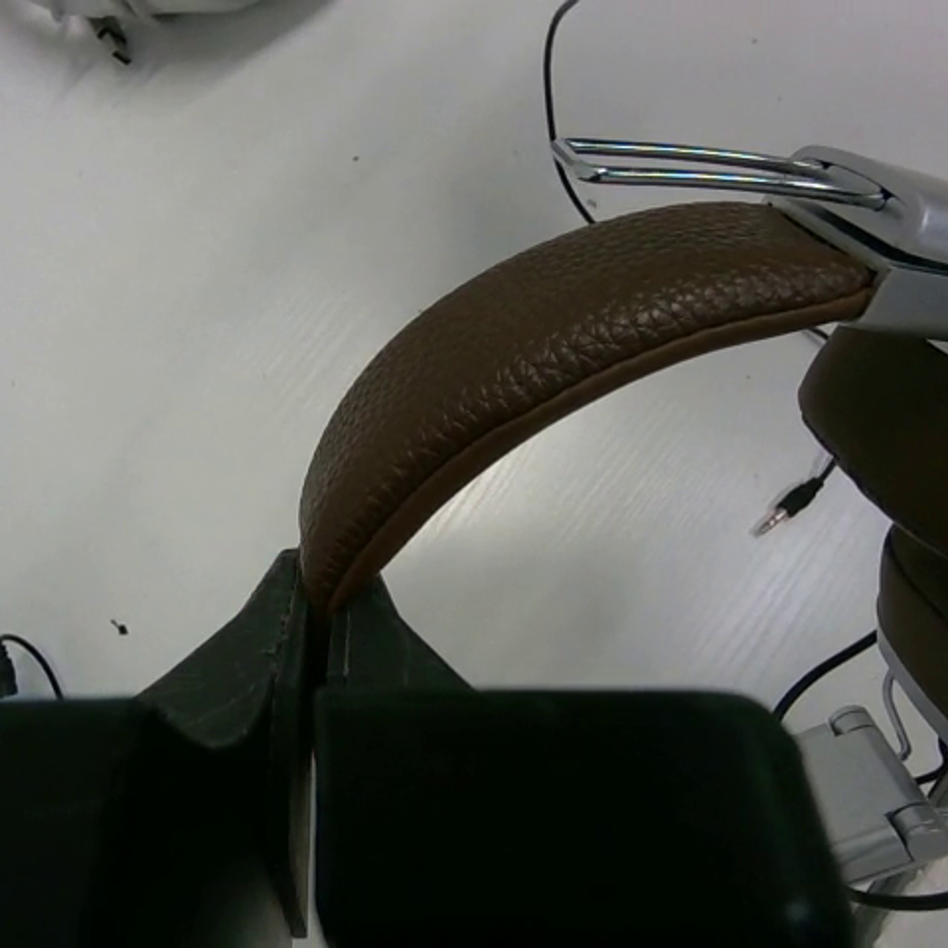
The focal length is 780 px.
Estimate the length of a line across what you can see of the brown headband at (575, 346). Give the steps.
True span ~ 7.5 cm
Opposite edges: (302, 501), (793, 225)
Span in the image = sqrt((793 - 302)**2 + (501 - 225)**2) = 563 px
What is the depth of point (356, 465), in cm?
10.6
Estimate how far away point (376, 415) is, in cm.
10.6
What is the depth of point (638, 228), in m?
0.101
